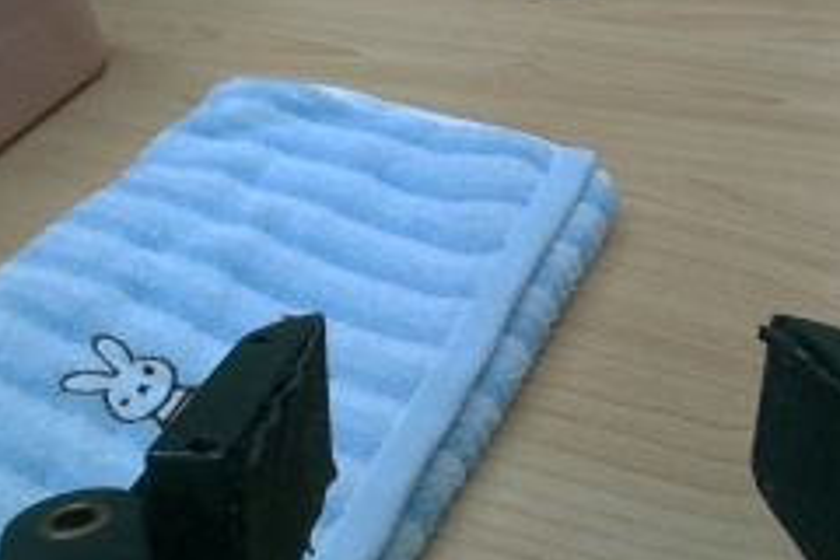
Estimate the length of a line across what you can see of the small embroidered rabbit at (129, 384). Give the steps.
Actual size ≈ 1.7 cm
Opposite edges: (112, 415), (144, 357)
Apparent size = √((144 − 112)² + (415 − 357)²) = 66 px
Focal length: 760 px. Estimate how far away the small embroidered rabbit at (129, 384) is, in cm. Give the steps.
Depth = focal length × actual size ÷ apparent size = 760 × 1.7 ÷ 66 = 19.6 cm
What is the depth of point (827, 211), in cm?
24.3
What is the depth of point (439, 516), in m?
0.18
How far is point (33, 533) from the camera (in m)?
0.07
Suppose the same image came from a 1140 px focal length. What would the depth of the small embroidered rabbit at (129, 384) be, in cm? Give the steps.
Depth = focal length × actual size ÷ apparent size = 1140 × 1.7 ÷ 66 = 29.4 cm
